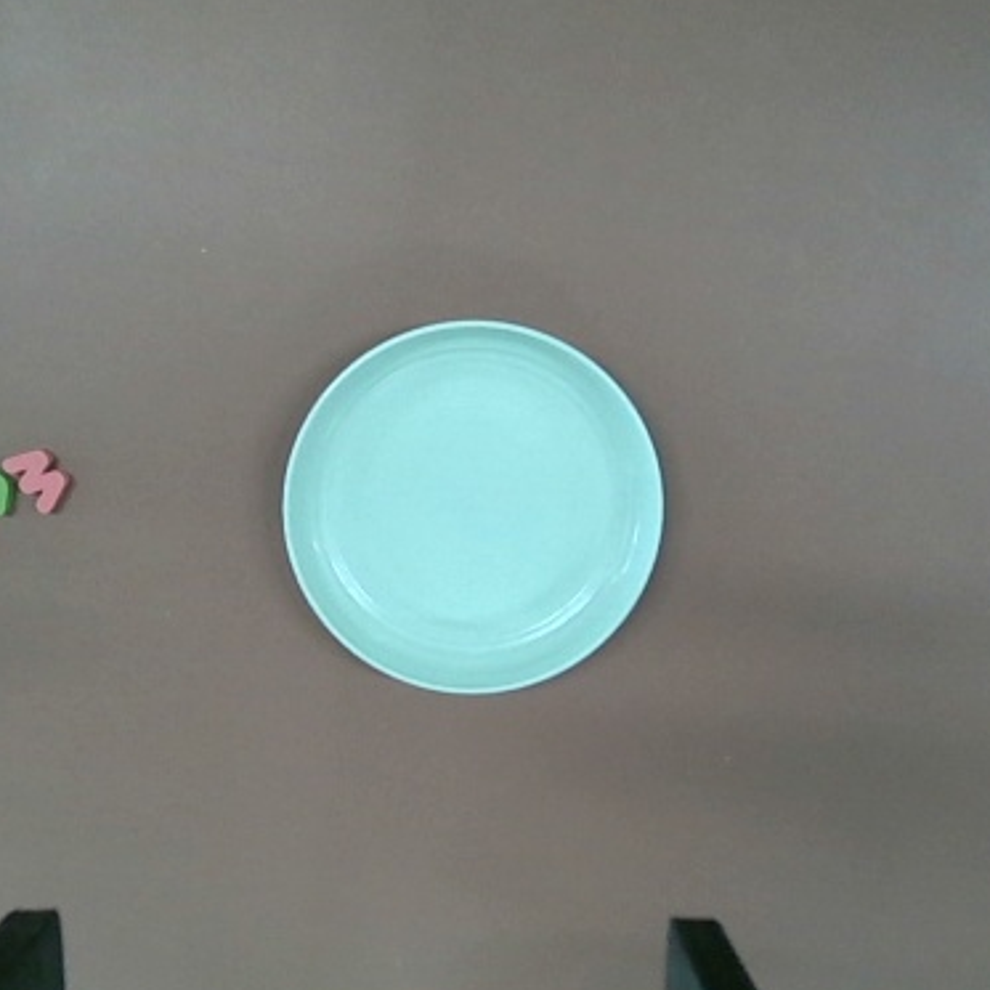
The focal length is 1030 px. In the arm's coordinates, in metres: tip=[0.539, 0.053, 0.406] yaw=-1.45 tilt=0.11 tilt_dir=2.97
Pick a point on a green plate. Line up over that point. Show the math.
Green plate: pixel (473, 508)
Where the gripper would land: (438, 512)
Error right in the image ≈ 0.019 m
Error up in the image ≈ 0.002 m
Image right, in the arm's axes = (cos(yaw), sin(yaw)) = (cos(-1.45), sin(-1.45)) = (0.121, -0.993)
Image up, in the arm's axes = (-sin(yaw), cos(yaw)) = (0.993, 0.121)
Move = error right · image right + error up · image up = 0.019 · (0.121, -0.993) + 0.002 · (0.993, 0.121) = (0.004, -0.019) m
Goal = tip + move = (0.539, 0.053) + (0.004, -0.019) = (0.543, 0.034) m
Length of the move = √(0.004² + (-0.019)²) = 0.019 m
Lined up before the move (within 0.02 m)? 0.019 < 0.02, so yes
